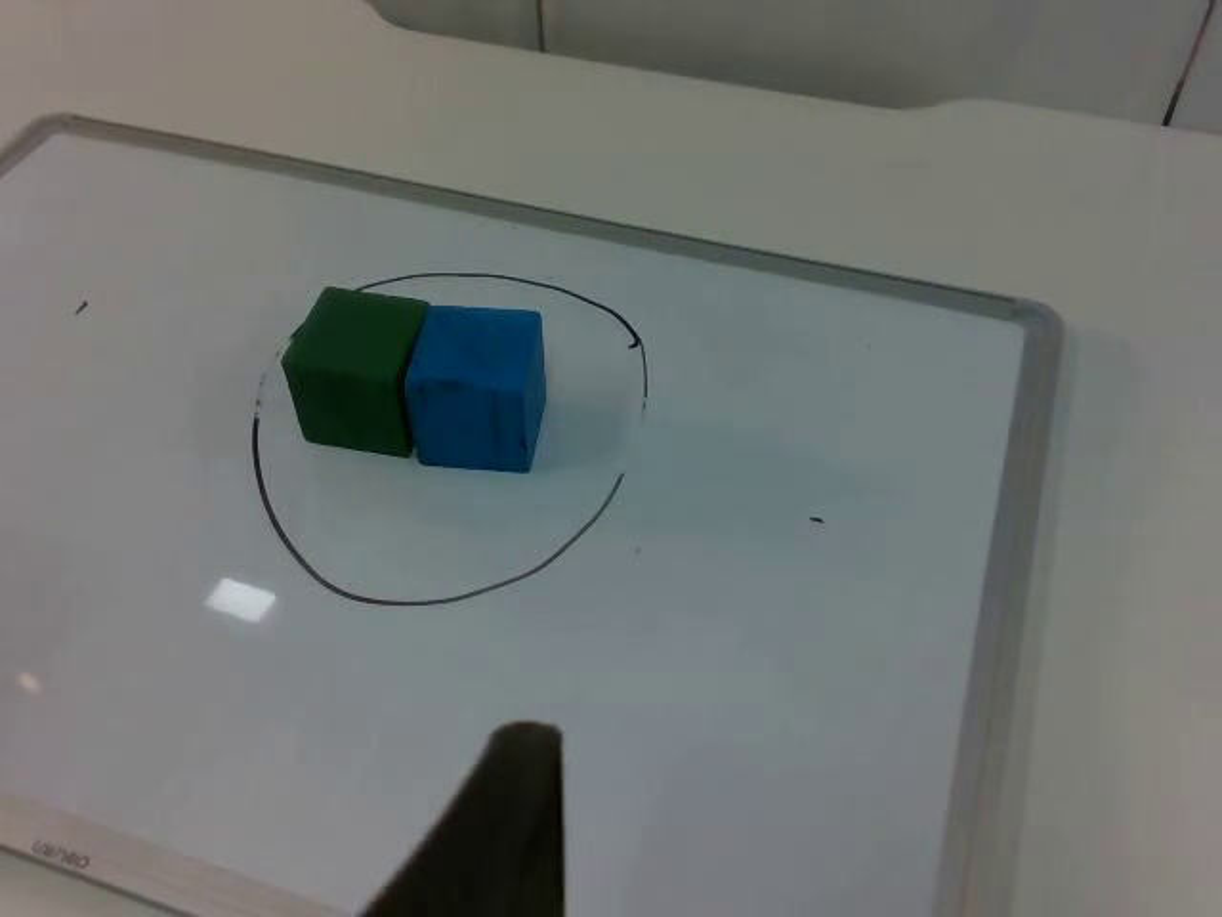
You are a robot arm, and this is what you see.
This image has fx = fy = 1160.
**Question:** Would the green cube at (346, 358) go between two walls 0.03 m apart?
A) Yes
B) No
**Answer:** B

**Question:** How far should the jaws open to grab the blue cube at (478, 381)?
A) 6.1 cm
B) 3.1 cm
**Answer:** A

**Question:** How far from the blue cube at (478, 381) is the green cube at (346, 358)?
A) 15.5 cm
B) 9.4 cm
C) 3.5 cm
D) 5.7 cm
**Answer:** D

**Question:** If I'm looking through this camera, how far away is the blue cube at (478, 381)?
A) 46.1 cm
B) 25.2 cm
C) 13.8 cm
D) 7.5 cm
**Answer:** A

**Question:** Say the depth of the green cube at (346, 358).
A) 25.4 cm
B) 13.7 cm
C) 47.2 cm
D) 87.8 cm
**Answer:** C

